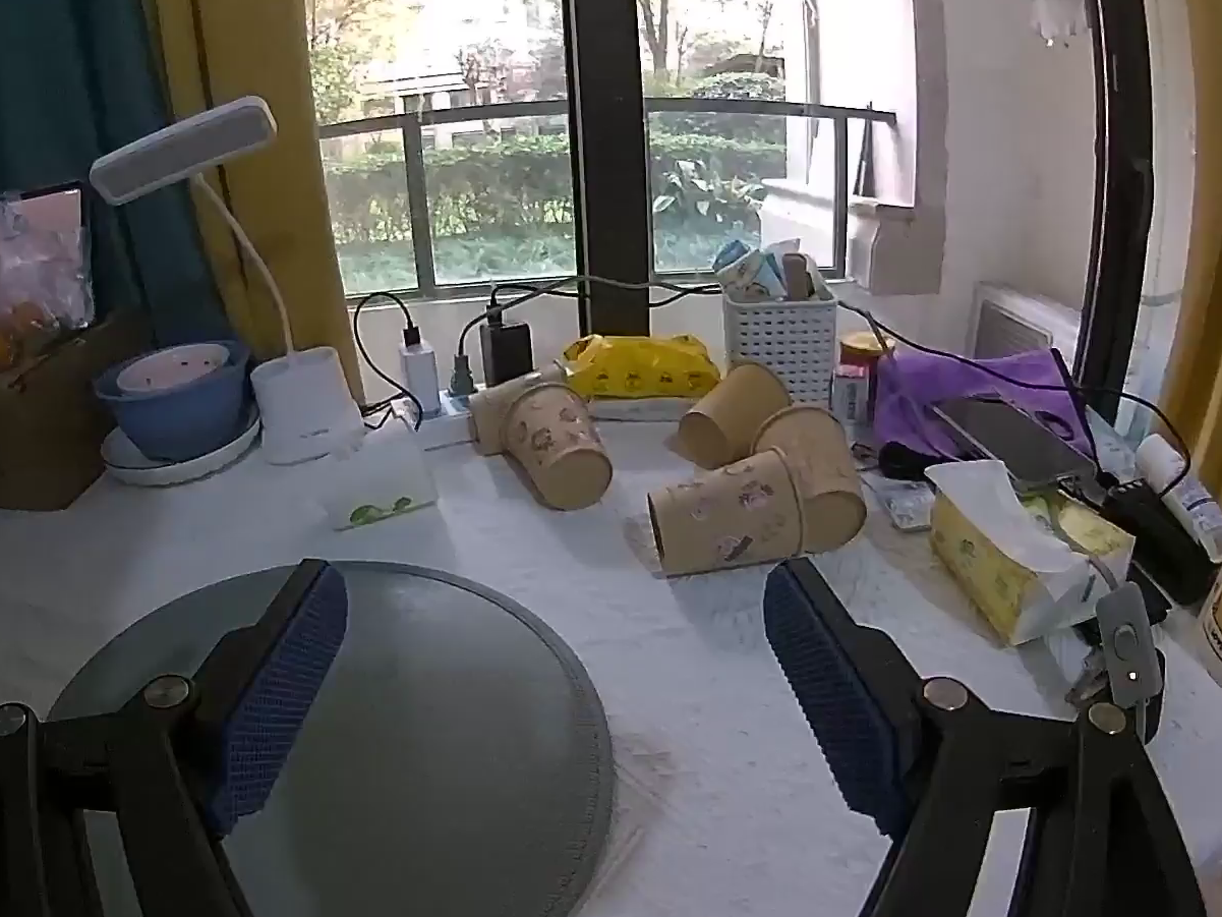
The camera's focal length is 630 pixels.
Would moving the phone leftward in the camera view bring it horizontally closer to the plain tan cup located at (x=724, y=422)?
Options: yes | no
yes
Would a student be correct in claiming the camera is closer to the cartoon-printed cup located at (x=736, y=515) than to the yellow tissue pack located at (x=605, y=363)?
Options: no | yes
yes
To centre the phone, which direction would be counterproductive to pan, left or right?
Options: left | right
left
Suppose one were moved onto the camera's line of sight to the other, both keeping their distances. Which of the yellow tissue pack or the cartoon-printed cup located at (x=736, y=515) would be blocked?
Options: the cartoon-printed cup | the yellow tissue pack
the yellow tissue pack
